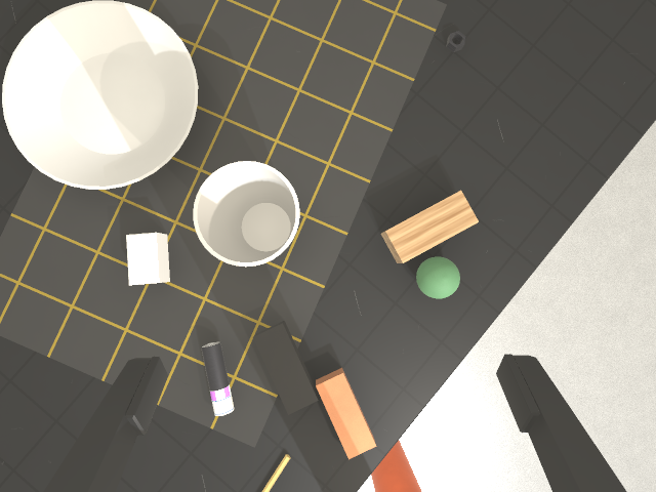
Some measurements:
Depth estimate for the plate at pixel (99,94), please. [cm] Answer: 36.8 cm
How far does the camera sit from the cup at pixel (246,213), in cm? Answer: 36.4 cm
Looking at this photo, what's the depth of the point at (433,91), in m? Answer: 0.379 m
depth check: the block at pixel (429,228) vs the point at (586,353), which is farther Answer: The point at (586,353)
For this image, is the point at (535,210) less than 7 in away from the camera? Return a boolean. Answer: False
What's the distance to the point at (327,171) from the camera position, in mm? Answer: 372 mm
